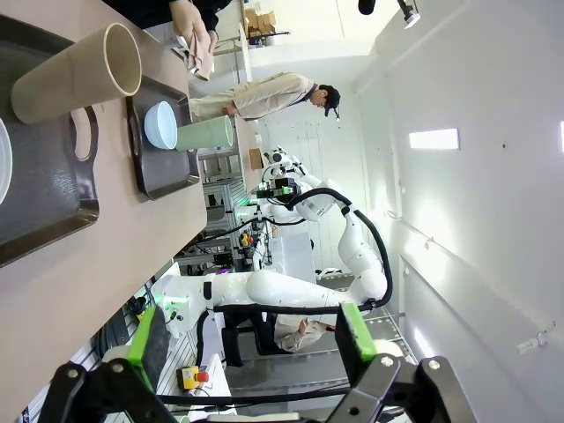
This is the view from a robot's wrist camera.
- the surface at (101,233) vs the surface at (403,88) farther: the surface at (403,88)
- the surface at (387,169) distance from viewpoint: 406.5cm
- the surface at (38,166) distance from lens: 33.7cm
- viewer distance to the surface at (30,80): 26.6cm
